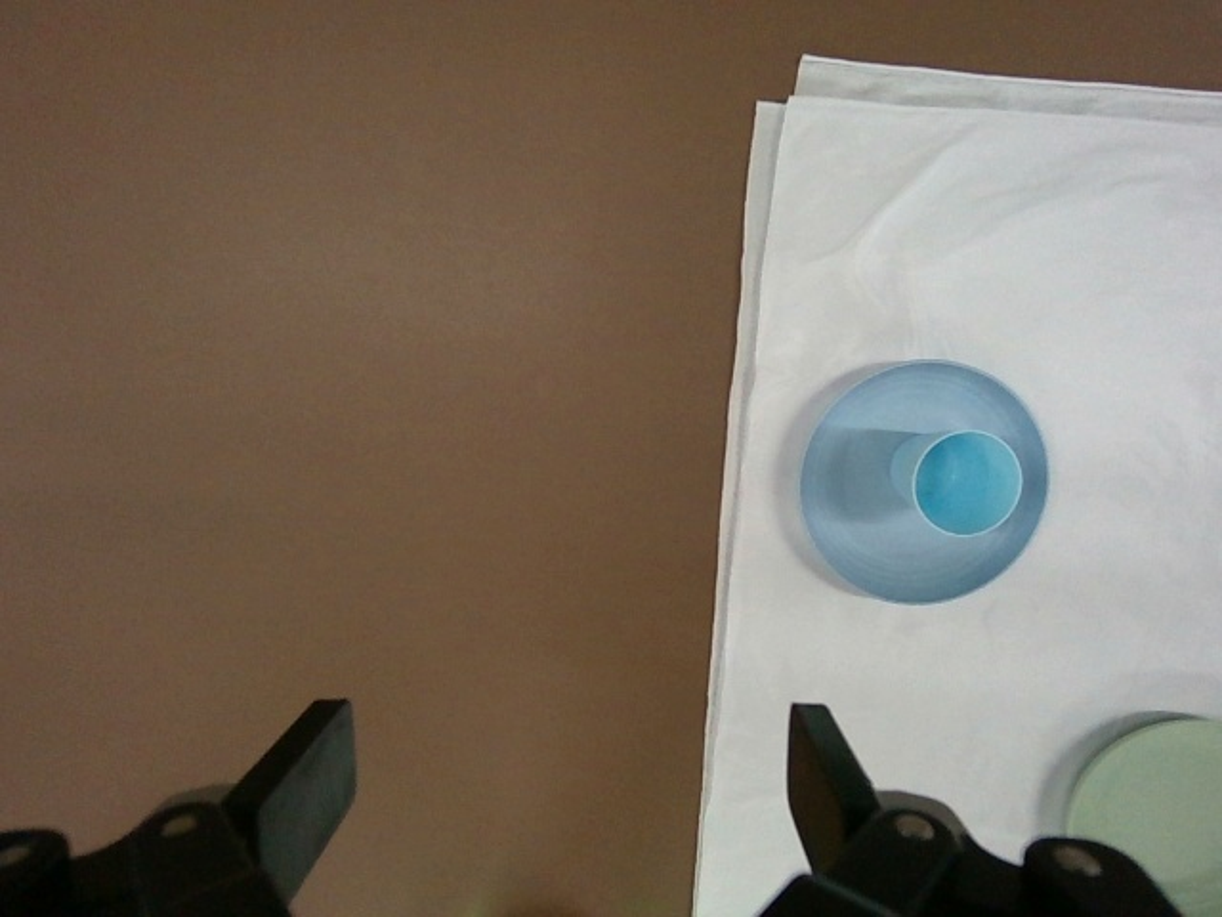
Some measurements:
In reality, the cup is 93 mm wide.
